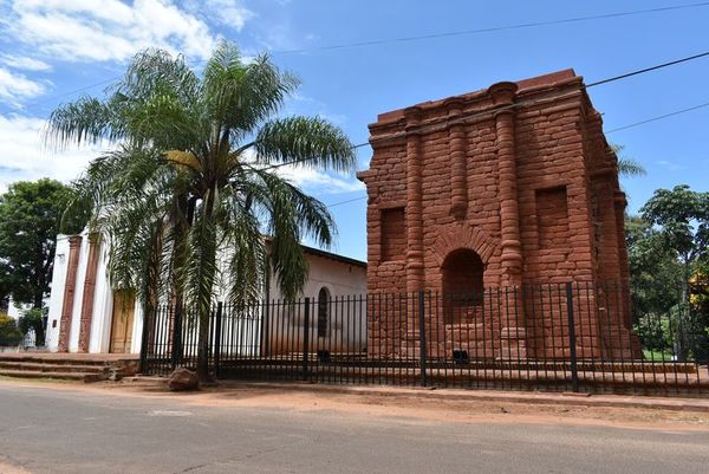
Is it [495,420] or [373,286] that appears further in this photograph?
[373,286]

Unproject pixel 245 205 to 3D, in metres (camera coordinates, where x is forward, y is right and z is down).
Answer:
(12.81, -2.46, -0.72)

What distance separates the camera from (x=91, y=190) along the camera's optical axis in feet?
41.1

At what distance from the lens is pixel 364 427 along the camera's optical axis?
24.0ft

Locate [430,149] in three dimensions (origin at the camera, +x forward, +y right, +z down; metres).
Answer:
(15.18, 2.03, -2.33)

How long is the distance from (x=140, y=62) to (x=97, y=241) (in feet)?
14.2

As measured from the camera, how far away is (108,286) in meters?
21.8

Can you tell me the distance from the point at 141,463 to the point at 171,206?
8.75 meters

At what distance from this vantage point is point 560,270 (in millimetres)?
13141

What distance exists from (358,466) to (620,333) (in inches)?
372

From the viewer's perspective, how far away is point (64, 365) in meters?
15.9

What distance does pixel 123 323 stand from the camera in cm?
2181

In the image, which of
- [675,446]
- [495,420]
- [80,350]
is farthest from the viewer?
[80,350]

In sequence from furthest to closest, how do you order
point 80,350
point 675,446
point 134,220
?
point 80,350 → point 134,220 → point 675,446

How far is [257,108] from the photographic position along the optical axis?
12.8m

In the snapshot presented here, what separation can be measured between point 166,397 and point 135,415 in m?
2.94

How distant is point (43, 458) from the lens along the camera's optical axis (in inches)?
207

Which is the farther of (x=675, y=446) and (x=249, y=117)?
(x=249, y=117)

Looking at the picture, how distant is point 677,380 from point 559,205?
5.42 meters

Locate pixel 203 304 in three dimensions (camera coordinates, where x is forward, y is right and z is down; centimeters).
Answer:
(1122, -297, 133)

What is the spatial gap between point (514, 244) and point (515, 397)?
181 inches

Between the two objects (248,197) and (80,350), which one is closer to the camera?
(248,197)

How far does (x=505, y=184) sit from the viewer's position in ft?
45.0
